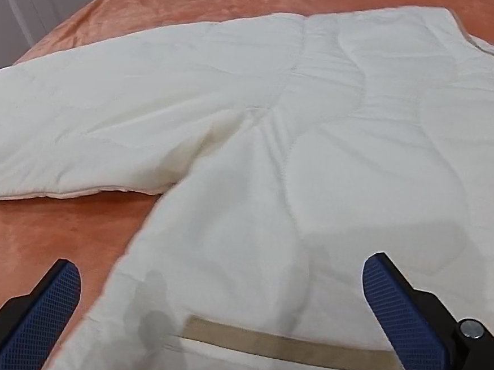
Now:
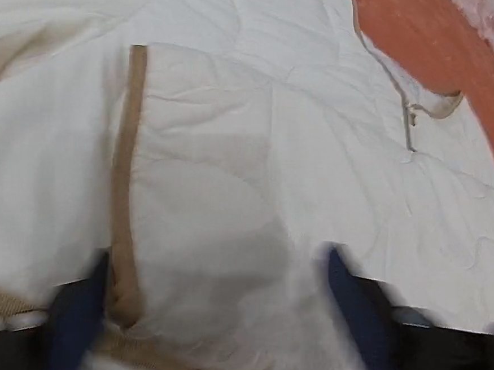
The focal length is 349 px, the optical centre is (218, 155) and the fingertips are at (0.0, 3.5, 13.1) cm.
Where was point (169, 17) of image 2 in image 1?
[304, 93]
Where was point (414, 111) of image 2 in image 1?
out of view
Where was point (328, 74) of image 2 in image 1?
[453, 87]
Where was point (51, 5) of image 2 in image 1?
[209, 112]
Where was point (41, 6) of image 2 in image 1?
[201, 115]
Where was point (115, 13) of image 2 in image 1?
[261, 103]
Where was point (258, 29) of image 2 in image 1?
[380, 74]
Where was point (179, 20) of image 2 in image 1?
[313, 91]
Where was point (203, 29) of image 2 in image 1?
[335, 91]
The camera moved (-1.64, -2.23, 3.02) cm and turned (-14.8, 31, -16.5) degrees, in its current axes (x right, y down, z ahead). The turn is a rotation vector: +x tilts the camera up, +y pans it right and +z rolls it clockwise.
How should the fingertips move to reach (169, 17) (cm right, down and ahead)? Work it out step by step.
Same point in image 1: (304, 93)
Lens distortion: too large to triangulate
Depth ≈ 17.9 cm
Right of the camera ≈ -2.7 cm
Down from the camera ≈ -7.6 cm
Offset = (right, down, depth) - fingertips = (-2.7, -7.6, 17.9) - (0.0, 3.5, 13.1) = (-2.7, -11.1, 4.8) cm
Is that point where the fingertips would close? no
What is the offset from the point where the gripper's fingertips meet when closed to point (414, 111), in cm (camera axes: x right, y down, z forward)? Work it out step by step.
Same point in image 1: out of view, so can't triangulate
Depth ≈ 28.7 cm
Right of the camera ≈ 18.3 cm
Down from the camera ≈ -4.2 cm
Offset = (right, down, depth) - fingertips = (18.3, -4.2, 28.7) - (0.0, 3.5, 13.1) = (18.3, -7.7, 15.6) cm
Is that point where the fingertips would close? no
